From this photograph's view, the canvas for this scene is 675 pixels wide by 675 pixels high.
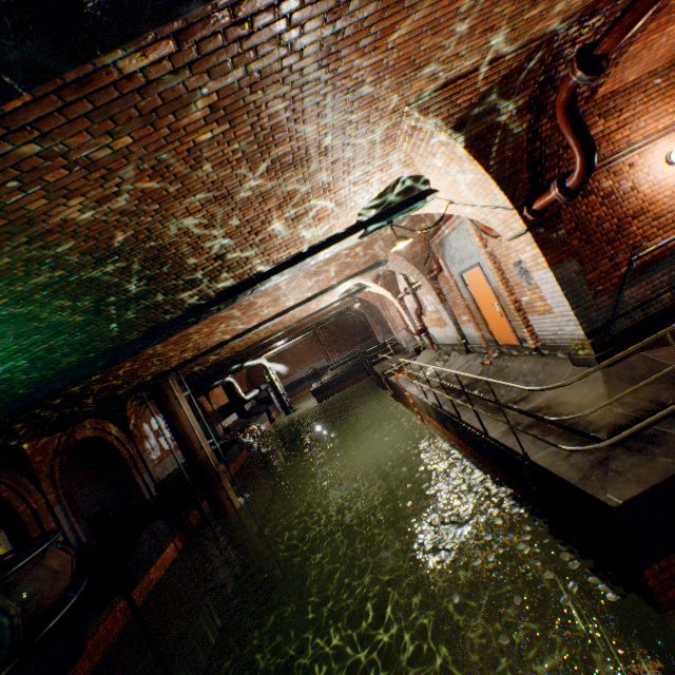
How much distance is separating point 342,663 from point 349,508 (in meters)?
8.17

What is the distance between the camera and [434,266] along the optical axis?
10.6 metres

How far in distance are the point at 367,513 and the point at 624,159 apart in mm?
15721

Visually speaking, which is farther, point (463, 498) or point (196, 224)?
point (463, 498)

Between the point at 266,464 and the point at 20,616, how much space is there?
20.0 m

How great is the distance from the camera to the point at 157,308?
5.26 metres

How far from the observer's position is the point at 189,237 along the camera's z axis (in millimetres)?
4102

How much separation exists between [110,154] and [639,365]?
23.5 feet

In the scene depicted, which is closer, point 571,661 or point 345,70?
point 345,70

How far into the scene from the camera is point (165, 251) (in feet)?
13.5

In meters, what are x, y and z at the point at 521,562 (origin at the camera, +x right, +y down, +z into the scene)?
(4.59, 5.62, 8.42)

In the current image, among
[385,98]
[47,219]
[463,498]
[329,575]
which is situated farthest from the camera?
[329,575]

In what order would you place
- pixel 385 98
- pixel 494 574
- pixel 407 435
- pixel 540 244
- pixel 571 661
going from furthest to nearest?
1. pixel 407 435
2. pixel 494 574
3. pixel 571 661
4. pixel 540 244
5. pixel 385 98

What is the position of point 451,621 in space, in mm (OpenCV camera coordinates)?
(2980, 7402, 8789)

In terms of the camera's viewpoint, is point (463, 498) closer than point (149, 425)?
Yes

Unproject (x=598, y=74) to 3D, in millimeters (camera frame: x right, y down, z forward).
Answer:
(2817, -2840, 3643)

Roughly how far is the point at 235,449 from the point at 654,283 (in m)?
20.0

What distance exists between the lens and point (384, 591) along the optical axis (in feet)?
36.2

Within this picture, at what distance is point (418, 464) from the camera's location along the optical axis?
17.0 metres

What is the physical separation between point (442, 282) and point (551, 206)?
5091mm

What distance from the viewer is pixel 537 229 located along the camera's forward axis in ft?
18.2

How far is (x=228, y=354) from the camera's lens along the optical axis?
610 inches

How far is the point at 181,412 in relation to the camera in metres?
12.8
